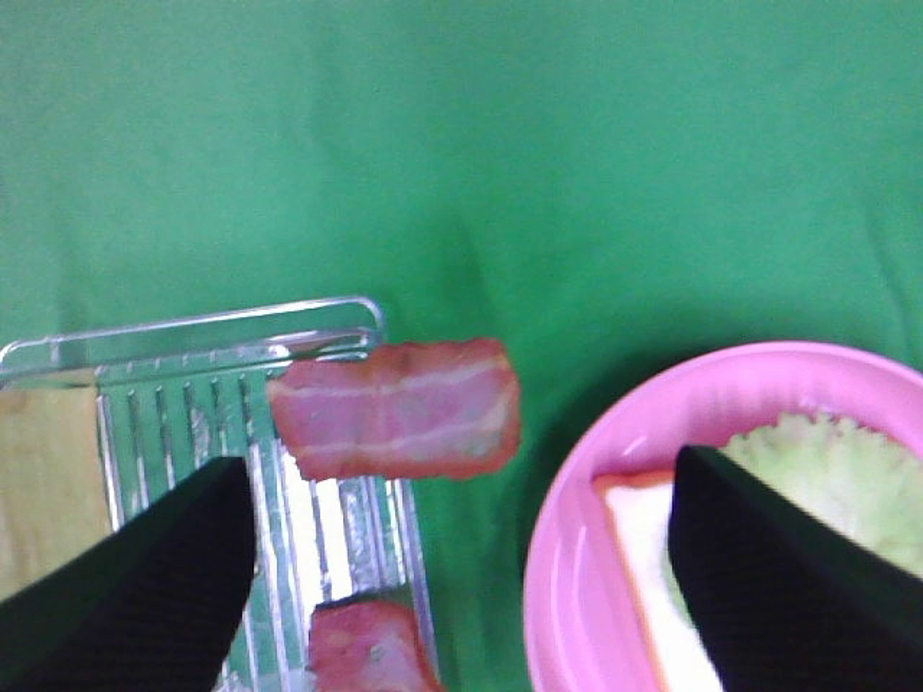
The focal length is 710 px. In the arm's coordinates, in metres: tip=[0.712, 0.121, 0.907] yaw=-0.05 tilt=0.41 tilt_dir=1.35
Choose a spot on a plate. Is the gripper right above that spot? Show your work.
Plate: at (584, 645)
Going straight down, the gripper lands at: (426, 431)
Offset right in the picture ≈ 0.067 m
Offset up in the picture ≈ -0.089 m
Picture right, in the arm's axes = (cos(yaw), sin(yaw)) = (cos(-0.05), sin(-0.05)) = (0.999, -0.050)
Picture up, in the arm's axes = (-sin(yaw), cos(yaw)) = (0.050, 0.999)
Move = offset right * picture right + offset up * picture up = 0.067 * (0.999, -0.050) + (-0.089) * (0.050, 0.999) = (0.062, -0.092) m
Goal = tip + move = (0.712, 0.121) + (0.062, -0.092) = (0.774, 0.029) m
Length of the move = sqrt(0.062^2 + (-0.092)^2) = 0.111 m
Lined up (within 0.02 m)? 0.111 >= 0.02, so no
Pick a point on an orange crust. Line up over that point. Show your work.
Orange crust: at (645, 479)
Going straight down, the gripper lands at: (426, 431)
Offset right in the picture ≈ 0.089 m
Offset up in the picture ≈ -0.025 m
Picture right, in the arm's axes = (cos(yaw), sin(yaw)) = (cos(-0.05), sin(-0.05)) = (0.999, -0.050)
Picture up, in the arm's axes = (-sin(yaw), cos(yaw)) = (0.050, 0.999)
Move = offset right * picture right + offset up * picture up = 0.089 * (0.999, -0.050) + (-0.025) * (0.050, 0.999) = (0.088, -0.029) m
Goal = tip + move = (0.712, 0.121) + (0.088, -0.029) = (0.800, 0.092) m
Length of the move = sqrt(0.088^2 + (-0.029)^2) = 0.093 m
Lined up to begin with (within 0.02 m)? 0.093 >= 0.02, so no
